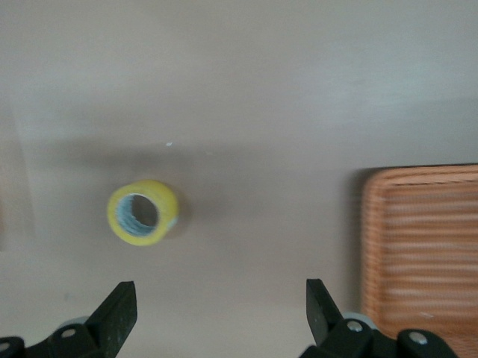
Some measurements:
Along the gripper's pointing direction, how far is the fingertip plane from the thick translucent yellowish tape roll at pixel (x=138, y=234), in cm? 32.5 cm in the pointing direction.
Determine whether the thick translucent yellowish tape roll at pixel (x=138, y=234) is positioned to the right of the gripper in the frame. No
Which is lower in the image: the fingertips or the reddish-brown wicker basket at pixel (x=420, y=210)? In the image, the fingertips appear lower than the reddish-brown wicker basket at pixel (x=420, y=210).
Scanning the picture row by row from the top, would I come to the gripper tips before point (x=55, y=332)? Yes.
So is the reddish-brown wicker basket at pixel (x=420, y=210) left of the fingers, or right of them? Right for the reddish-brown wicker basket at pixel (x=420, y=210).
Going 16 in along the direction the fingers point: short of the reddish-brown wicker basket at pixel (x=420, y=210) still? No
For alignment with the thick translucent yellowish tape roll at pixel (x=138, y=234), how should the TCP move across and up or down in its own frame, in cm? Shift 16.1 cm left and 7.1 cm down.
